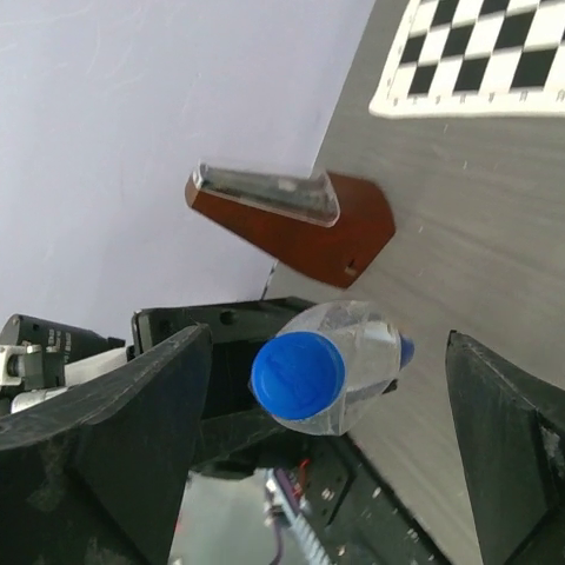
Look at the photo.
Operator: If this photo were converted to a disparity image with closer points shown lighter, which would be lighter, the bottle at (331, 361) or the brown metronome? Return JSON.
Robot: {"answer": "the bottle"}
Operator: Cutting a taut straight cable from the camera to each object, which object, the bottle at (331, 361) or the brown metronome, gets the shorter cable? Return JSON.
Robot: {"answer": "the bottle"}
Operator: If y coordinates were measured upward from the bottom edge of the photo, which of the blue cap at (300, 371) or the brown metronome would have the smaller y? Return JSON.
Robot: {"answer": "the blue cap"}
